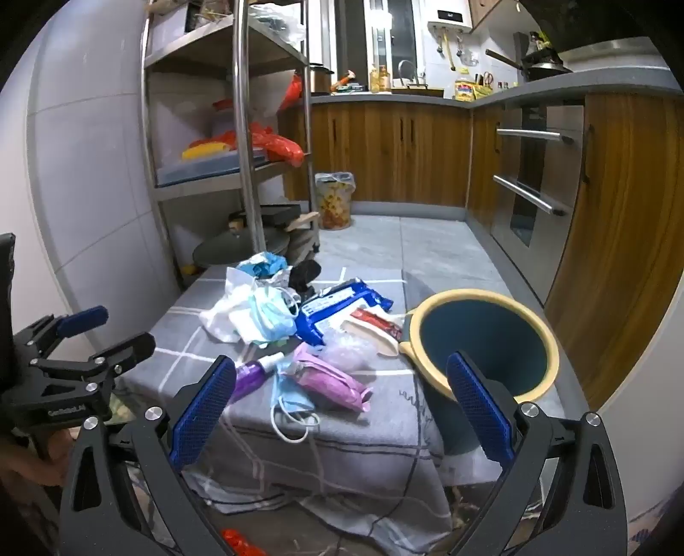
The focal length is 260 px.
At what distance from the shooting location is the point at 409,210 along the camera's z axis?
1.62m

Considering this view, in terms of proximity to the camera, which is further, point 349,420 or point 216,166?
point 216,166

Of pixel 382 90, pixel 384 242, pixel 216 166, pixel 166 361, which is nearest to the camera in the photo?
pixel 166 361

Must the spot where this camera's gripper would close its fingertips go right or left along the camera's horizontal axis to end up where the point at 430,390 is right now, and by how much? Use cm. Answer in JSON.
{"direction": "right", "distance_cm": 12.2}

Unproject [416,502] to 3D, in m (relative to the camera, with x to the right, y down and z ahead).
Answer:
(0.111, 0.332, 0.282)

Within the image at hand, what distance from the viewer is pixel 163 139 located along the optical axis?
2.046 feet

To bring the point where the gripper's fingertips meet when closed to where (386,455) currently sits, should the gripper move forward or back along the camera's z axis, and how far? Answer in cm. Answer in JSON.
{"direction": "forward", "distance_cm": 14.3}

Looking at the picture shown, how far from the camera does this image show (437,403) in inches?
12.86

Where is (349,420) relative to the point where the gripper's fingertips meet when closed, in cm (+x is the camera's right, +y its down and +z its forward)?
(0.7, 13.2, 16.1)

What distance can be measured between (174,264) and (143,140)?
0.41 metres

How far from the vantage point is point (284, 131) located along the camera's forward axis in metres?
1.47

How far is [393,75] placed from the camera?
1.62 m

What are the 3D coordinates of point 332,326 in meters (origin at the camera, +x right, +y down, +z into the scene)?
(-0.016, 0.070, 0.413)

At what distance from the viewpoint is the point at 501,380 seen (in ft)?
1.48

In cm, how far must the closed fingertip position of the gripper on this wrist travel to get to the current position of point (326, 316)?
29.2

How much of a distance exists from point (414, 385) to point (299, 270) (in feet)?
0.89

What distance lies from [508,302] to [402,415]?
0.30 m

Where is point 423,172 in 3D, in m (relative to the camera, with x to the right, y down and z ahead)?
(0.499, -0.677, 1.467)

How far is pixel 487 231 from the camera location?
1.16 meters

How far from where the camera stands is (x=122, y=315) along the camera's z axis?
1.859ft

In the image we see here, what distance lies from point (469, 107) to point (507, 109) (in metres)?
0.52

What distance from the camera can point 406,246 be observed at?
1273 mm

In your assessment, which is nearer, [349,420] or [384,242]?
[349,420]

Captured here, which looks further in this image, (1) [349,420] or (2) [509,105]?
(2) [509,105]

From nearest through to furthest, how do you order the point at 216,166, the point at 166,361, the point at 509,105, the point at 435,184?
the point at 166,361 < the point at 216,166 < the point at 509,105 < the point at 435,184

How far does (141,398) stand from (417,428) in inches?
17.37

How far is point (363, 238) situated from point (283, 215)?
520 mm
